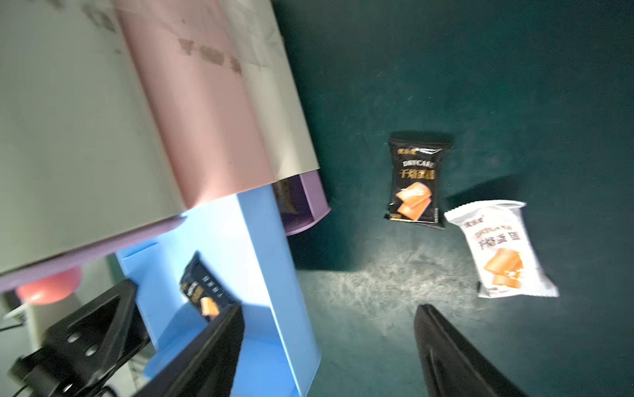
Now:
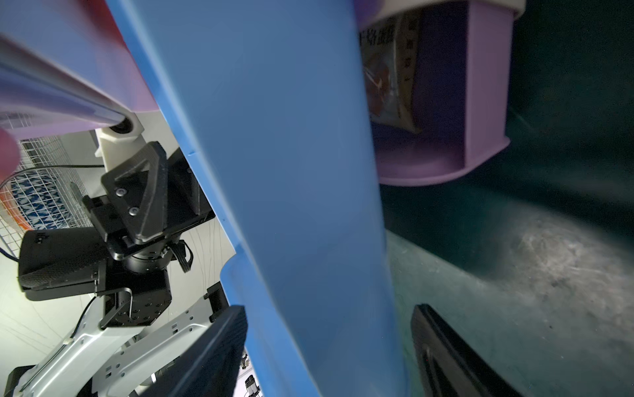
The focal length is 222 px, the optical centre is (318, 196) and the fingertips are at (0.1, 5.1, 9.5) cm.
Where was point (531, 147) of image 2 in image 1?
[340, 209]
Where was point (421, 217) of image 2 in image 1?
[307, 253]
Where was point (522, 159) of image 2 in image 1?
[339, 214]
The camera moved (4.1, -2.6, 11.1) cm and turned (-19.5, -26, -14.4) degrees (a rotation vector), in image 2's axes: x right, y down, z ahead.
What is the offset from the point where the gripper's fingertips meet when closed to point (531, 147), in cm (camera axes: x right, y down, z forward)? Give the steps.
Same point in image 1: (340, 209)
Lens distortion: small
Corrected for the turn = (340, 209) rotated by (19.5, 26, 14.4) degrees = (464, 148)
Shift in x = 464 - 531 = -67 px
Pixels from centre = 464 - 318 = 146 px
Depth = (focal length * move right - pixels from centre * move ahead) / shift = (222 * 4.1 - 146 * 11.1) / (-67) = (910.2 - 1620.6) / (-67) = -710.4 / (-67) = 10.6 cm
Right of the camera = (x - centre x) * depth / focal length = (531 - 318) * 10.6 / 222 = 10.2 cm
Down from the camera = (y - centre y) * depth / focal length = (147 - 196) * 10.6 / 222 = -2.3 cm
Offset = (right, down, depth) - fingertips = (10.2, -2.3, 10.6) - (0.1, 5.1, 9.5) = (10.1, -7.4, 1.1) cm
Between the fingers? no
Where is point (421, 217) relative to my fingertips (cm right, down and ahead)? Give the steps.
Same point in image 1: (307, 253)
Lens distortion: small, but non-square pixels can throw off triangulation
Estimated depth ≈ 16.0 cm
Right of the camera = (x - centre x) * depth / focal length = (421 - 318) * 16.0 / 222 = 7.4 cm
Down from the camera = (y - centre y) * depth / focal length = (217 - 196) * 16.0 / 222 = 1.5 cm
Offset = (right, down, depth) - fingertips = (7.4, 1.5, 16.0) - (0.1, 5.1, 9.5) = (7.3, -3.6, 6.5) cm
Between the fingers? no
